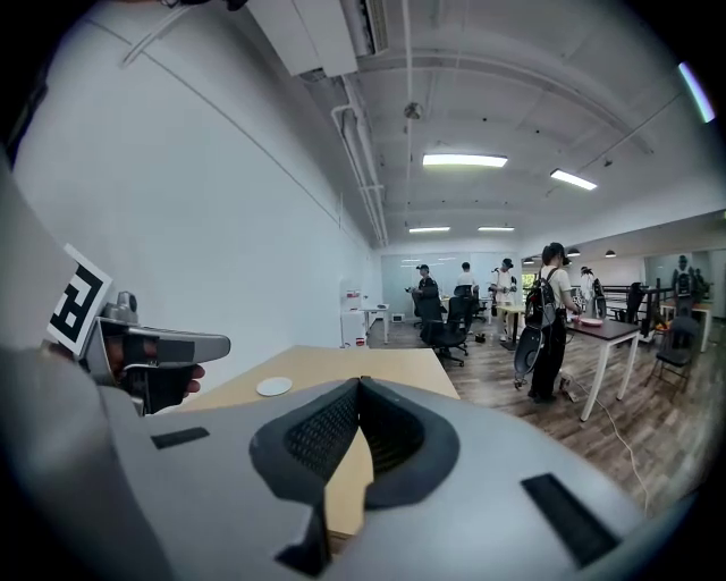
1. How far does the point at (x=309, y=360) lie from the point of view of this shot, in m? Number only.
0.95
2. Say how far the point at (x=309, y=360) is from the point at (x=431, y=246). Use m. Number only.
4.78
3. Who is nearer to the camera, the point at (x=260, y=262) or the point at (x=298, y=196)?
point at (x=260, y=262)
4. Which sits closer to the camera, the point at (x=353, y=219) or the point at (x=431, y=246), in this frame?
point at (x=353, y=219)
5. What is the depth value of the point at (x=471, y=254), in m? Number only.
4.54
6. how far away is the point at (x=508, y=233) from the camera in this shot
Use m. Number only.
4.24
